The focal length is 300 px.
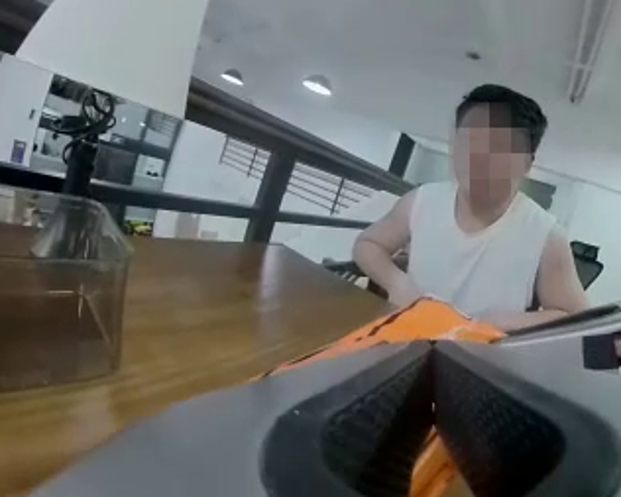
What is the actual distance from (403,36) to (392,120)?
150.1 cm

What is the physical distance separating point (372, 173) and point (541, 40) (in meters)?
3.363

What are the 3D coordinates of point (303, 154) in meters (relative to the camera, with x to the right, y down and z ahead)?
(-0.026, -0.247, 0.791)

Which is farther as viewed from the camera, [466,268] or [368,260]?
[368,260]

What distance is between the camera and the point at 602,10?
1.234 m

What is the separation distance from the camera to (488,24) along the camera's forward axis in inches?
96.00

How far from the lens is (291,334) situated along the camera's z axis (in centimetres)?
39.1

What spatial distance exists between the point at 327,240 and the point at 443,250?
3261mm

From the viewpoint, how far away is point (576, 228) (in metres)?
3.081

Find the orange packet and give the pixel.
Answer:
(401, 325)

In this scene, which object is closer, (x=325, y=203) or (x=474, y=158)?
(x=474, y=158)

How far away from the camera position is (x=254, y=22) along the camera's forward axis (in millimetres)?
4577

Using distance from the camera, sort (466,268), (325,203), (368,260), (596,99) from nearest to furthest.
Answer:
(466,268) < (368,260) < (596,99) < (325,203)

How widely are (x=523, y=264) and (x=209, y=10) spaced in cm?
619.5

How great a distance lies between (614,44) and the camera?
1.454 meters

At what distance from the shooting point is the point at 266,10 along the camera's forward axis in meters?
4.130

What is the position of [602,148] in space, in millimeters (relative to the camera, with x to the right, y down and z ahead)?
(4035, -1359, 2662)

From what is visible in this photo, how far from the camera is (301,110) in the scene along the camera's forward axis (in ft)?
19.565
